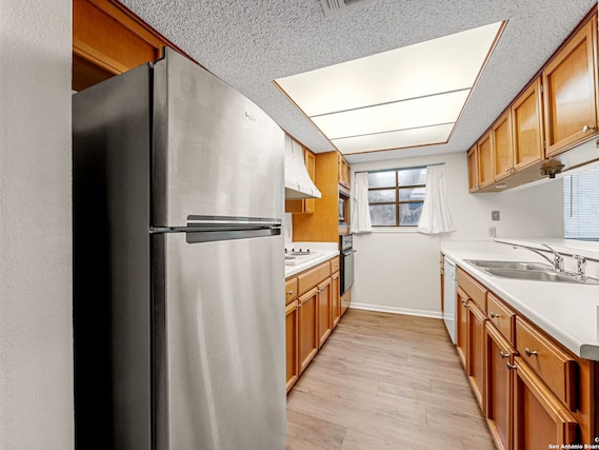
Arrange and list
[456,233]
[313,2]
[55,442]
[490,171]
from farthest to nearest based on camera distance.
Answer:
1. [456,233]
2. [490,171]
3. [313,2]
4. [55,442]

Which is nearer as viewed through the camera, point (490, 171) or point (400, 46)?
point (400, 46)

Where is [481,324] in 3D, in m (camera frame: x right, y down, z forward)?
(1.06, 0.58, 1.54)

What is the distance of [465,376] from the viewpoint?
2.05 meters

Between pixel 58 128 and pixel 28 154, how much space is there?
83 mm

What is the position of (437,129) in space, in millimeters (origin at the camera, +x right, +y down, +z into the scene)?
(1340, -927, 2565)

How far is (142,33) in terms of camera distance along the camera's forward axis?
119 cm

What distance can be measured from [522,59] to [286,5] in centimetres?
135

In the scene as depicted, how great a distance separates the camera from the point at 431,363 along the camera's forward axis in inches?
89.3

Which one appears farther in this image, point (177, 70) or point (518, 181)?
point (518, 181)

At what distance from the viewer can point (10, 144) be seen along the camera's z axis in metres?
0.47

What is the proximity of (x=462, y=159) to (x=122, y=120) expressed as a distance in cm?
370

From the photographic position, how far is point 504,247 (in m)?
2.90

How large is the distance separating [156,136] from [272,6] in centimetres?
83

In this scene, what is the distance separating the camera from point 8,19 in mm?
470

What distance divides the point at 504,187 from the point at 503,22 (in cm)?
207

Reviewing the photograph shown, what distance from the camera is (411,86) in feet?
5.97

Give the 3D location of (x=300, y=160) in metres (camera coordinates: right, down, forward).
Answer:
(0.01, -0.70, 2.93)

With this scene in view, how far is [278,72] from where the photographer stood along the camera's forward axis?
161cm

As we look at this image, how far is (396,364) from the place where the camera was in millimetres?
2264

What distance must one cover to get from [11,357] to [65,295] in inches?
5.0

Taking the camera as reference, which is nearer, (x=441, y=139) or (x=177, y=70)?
(x=177, y=70)

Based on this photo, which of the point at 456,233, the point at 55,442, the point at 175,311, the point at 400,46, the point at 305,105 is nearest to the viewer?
the point at 55,442
